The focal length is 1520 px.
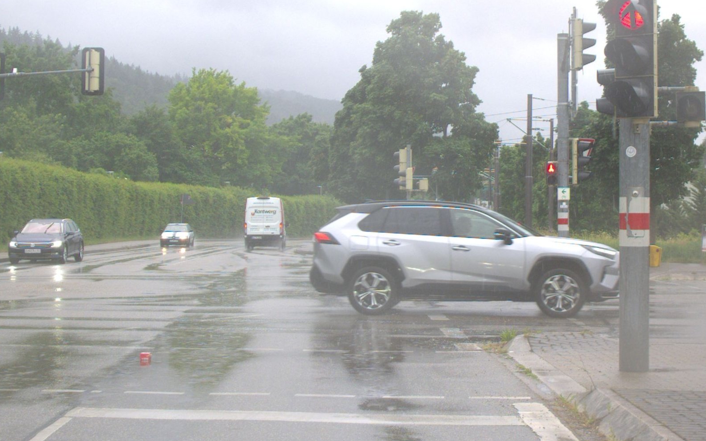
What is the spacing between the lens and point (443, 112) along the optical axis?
58651 mm

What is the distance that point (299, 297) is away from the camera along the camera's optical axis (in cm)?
2234

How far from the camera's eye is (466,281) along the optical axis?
21.9 metres

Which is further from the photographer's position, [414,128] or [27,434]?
[414,128]

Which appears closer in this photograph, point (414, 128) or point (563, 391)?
point (563, 391)

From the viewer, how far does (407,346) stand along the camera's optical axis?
21900 millimetres

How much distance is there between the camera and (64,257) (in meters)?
49.7

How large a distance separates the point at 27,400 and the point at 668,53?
1623 inches

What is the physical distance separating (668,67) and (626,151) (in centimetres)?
314

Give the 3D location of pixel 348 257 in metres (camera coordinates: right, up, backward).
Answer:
(-0.07, -0.54, -22.01)

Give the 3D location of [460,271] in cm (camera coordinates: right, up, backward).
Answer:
(154, -72, -2184)

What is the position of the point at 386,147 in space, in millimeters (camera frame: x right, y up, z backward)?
(1296, 2811, -59353)

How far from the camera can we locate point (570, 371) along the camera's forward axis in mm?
14356

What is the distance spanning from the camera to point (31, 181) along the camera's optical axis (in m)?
67.9

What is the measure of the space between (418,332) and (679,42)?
30885 millimetres

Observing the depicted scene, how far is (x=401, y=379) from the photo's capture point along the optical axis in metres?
21.9

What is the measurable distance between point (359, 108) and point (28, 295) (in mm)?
43836

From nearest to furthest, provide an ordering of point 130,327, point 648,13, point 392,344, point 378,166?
point 130,327, point 392,344, point 648,13, point 378,166

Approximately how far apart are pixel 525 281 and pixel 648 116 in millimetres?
31356

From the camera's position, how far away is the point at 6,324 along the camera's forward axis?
2042 centimetres

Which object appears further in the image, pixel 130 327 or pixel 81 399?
pixel 130 327

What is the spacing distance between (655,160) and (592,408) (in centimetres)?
4142

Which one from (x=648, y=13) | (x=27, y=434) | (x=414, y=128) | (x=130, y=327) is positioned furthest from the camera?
(x=414, y=128)
